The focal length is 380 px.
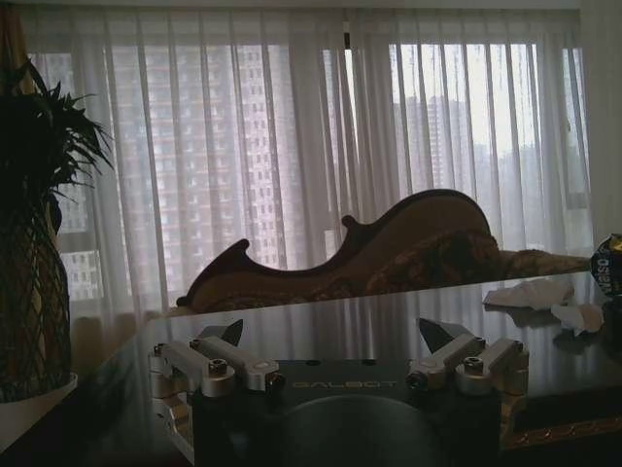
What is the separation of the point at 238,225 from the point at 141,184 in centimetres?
64.8

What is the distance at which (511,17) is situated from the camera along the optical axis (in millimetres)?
2767

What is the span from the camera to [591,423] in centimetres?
29.4

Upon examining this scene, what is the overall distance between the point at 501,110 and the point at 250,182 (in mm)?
1894

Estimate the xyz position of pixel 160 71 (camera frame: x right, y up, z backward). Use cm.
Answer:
(-94.4, 103.8, -237.7)

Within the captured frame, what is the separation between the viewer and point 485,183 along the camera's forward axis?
275.4cm

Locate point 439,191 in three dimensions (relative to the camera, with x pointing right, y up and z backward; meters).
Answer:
(0.678, 0.246, -2.024)

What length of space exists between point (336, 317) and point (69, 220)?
2.36m

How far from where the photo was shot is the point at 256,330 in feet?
1.77

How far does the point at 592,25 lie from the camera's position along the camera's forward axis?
2222mm

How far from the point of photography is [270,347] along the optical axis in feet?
1.49

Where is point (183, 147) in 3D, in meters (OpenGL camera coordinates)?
(-0.811, 0.569, -2.405)

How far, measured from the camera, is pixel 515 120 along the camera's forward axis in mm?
2784

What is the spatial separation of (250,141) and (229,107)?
249 mm

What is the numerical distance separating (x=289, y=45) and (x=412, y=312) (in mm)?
2374

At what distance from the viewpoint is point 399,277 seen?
1745 mm

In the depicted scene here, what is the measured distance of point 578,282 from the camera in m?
0.70

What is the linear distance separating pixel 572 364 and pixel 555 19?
3410mm
